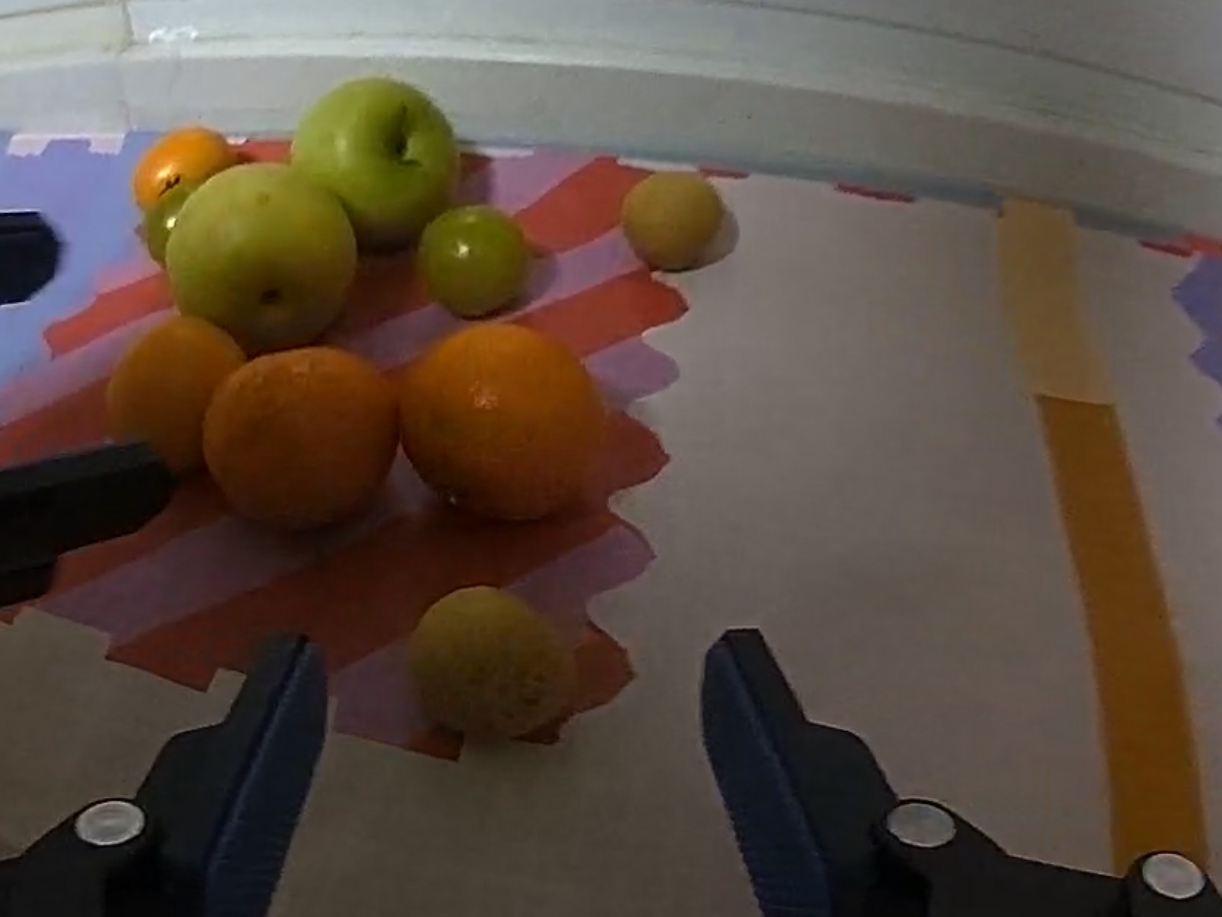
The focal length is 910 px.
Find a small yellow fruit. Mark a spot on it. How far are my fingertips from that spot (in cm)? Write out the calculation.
Where the fingertips would meet: pixel (521, 656), depth ≈ 12.9 cm
Small yellow fruit: pixel (487, 665), depth ≈ 14.6 cm
Ahead = object depth - fingertip depth = 14.6 - 12.9 = 1.7 cm
Right of the fingertips ≈ -0.5 cm
Down from the fingertips ≈ 0.6 cm
Straight-line distance = √(ahead² + right² + down²) = √(1.7² + (-0.5)² + 0.6²) = 1.9 cm
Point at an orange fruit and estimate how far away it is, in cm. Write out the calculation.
Location: (503, 420)
Edges: (401, 421), (603, 421)
Apparent size = 603 - 401 = 202 px
True size ≈ 3.9 cm
Distance from the camera = focal length × true size / apparent size = 910 × 3.9 / 202 = 17.6 cm
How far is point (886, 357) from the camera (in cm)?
22.3
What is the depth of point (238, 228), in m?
0.20
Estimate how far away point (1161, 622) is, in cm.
15.9
